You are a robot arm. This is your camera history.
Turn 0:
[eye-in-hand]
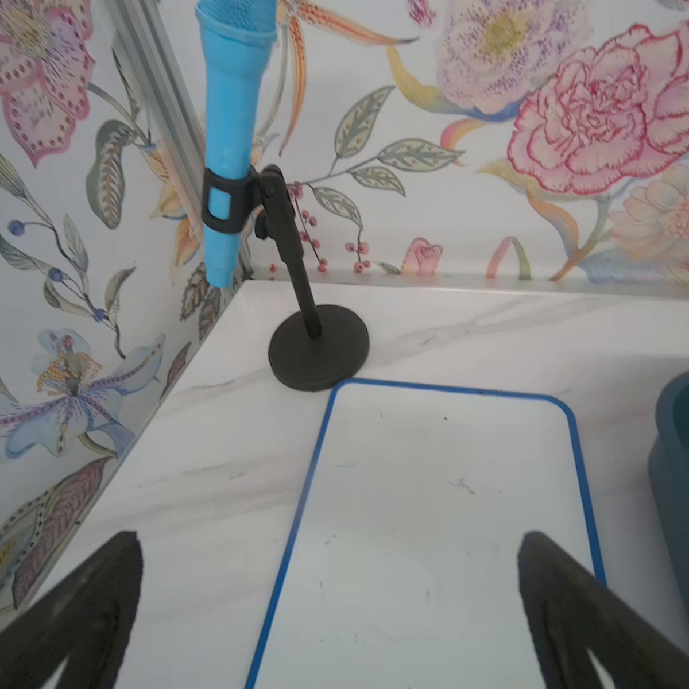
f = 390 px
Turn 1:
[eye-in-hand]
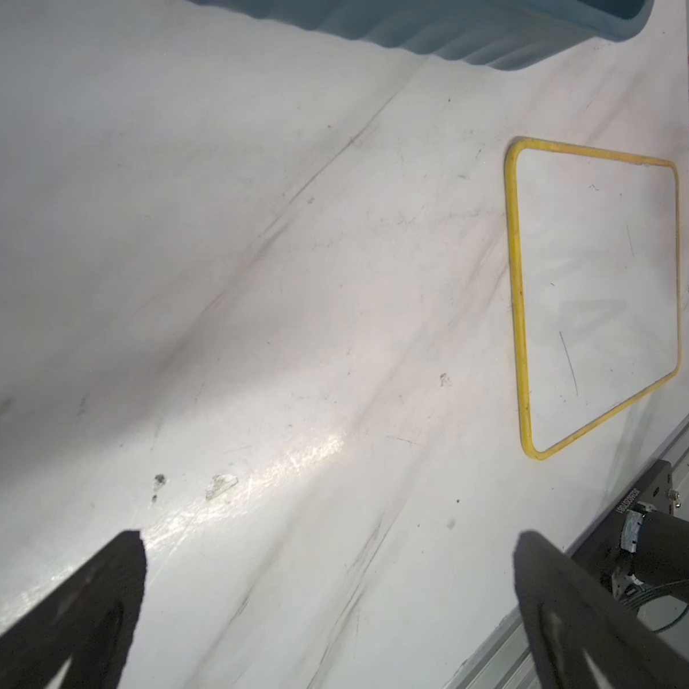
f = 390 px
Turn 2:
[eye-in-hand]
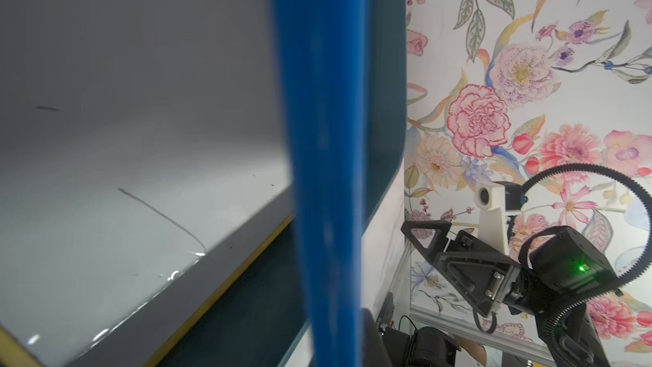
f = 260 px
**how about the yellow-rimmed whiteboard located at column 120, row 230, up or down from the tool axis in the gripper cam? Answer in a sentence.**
Camera frame says up.

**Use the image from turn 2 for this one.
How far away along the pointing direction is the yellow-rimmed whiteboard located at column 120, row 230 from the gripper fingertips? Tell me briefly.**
Approximately 3.1 cm.

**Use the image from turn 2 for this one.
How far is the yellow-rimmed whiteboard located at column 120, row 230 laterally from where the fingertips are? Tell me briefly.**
Something like 10.2 cm to the left.

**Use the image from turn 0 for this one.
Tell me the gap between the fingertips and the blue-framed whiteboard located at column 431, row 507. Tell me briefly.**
Estimated at 22.1 cm.

